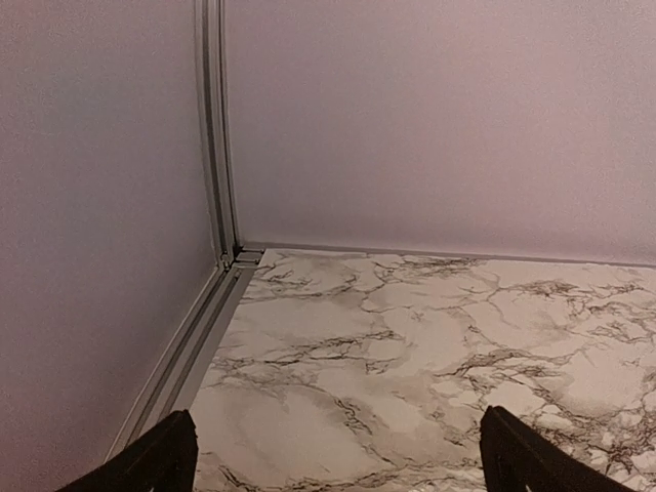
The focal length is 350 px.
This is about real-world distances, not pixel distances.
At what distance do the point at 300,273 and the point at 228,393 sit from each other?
0.192 m

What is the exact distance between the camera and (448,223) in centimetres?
48.1

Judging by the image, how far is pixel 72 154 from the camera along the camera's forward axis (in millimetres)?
202

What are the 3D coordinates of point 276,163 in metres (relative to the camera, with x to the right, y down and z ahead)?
(-0.080, -0.124, 0.463)

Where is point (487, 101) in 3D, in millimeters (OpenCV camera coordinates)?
(201, -199, 396)

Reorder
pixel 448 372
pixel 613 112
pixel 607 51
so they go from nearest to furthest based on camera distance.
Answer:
1. pixel 448 372
2. pixel 607 51
3. pixel 613 112

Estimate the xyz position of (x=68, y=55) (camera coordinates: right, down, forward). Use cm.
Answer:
(-19.5, -14.5, 17.3)

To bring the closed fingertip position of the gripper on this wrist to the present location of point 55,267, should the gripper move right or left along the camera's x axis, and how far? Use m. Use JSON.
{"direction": "left", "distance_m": 0.201}

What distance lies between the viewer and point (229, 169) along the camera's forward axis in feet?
1.537

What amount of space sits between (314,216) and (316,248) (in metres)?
0.046

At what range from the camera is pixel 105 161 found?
0.243 m

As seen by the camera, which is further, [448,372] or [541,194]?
[541,194]

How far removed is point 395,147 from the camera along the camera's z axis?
1.437 feet

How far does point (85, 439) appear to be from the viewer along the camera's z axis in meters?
0.205

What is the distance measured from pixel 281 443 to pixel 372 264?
0.877 feet

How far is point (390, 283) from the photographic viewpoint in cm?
40.7

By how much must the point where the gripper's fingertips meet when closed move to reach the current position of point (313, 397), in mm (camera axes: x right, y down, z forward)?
(-18, 63, 170)

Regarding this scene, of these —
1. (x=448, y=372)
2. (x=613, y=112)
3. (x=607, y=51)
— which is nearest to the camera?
(x=448, y=372)

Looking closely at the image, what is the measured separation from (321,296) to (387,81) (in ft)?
0.913

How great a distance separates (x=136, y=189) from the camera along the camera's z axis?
0.968 feet

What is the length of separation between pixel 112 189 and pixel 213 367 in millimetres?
182

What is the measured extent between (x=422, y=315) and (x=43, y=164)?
0.366m

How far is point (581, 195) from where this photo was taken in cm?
43.5

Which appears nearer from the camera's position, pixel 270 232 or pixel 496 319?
pixel 496 319

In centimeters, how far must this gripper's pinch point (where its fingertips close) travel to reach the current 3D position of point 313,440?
15.9

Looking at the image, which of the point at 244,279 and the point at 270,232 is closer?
the point at 244,279

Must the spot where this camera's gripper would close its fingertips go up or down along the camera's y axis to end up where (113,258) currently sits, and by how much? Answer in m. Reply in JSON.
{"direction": "up", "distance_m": 0.048}
